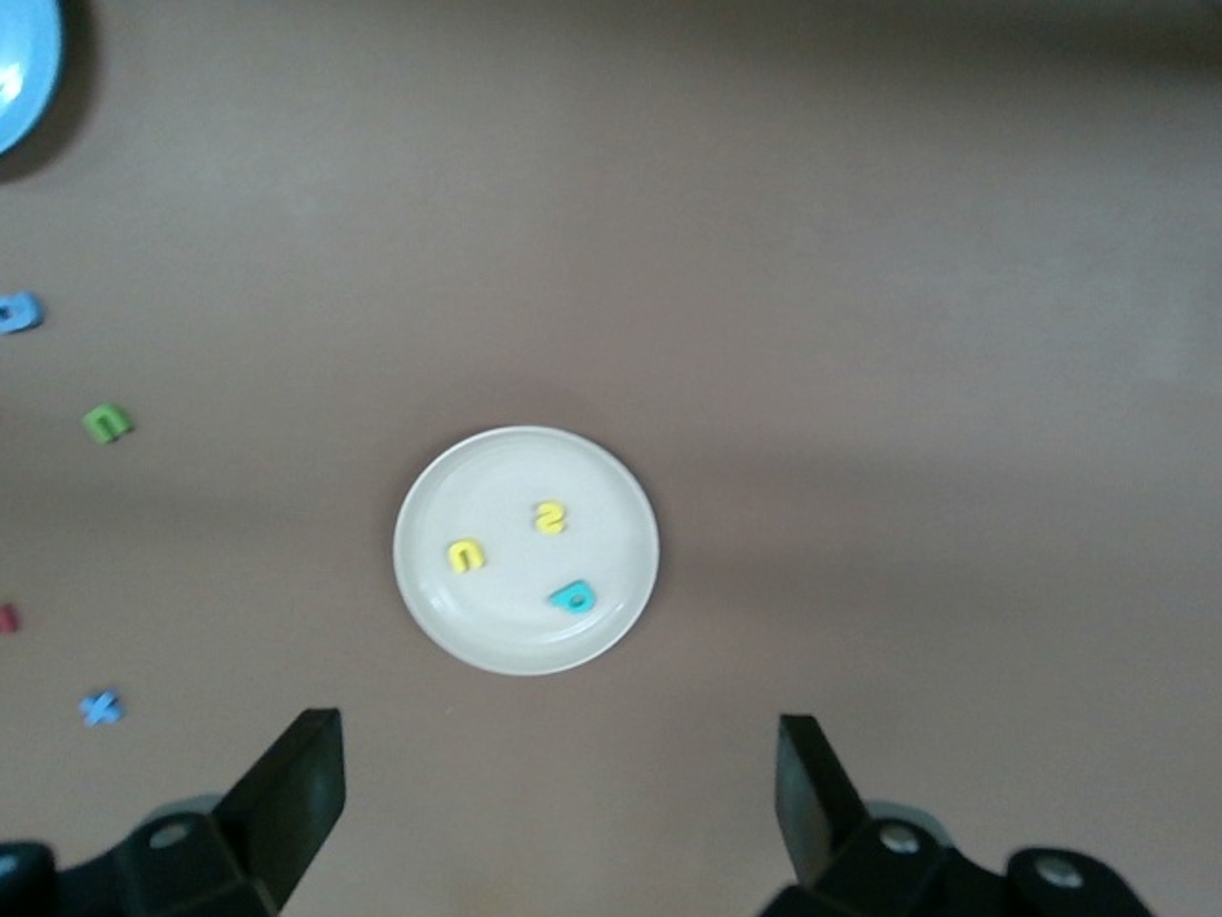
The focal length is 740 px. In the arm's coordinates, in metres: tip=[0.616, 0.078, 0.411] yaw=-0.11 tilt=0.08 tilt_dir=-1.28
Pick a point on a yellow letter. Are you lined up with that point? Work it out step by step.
Yellow letter: at (464, 553)
Where the gripper would land: (579, 442)
Error right in the picture ≈ -0.091 m
Error up in the picture ≈ -0.088 m
Picture right, in the arm's axes = (cos(yaw), sin(yaw)) = (cos(-0.11), sin(-0.11)) = (0.994, -0.110)
Picture up, in the arm's axes = (-sin(yaw), cos(yaw)) = (0.110, 0.994)
Move = error right × picture right + error up × picture up = -0.091 × (0.994, -0.110) + (-0.088) × (0.110, 0.994) = (-0.100, -0.077) m
Target = tip + move = (0.616, 0.078) + (-0.100, -0.077) = (0.516, 0.001) m
Distance to move = √((-0.100)² + (-0.077)²) = 0.126 m
Lined up (within 0.02 m)? 0.126 ≥ 0.02, so no
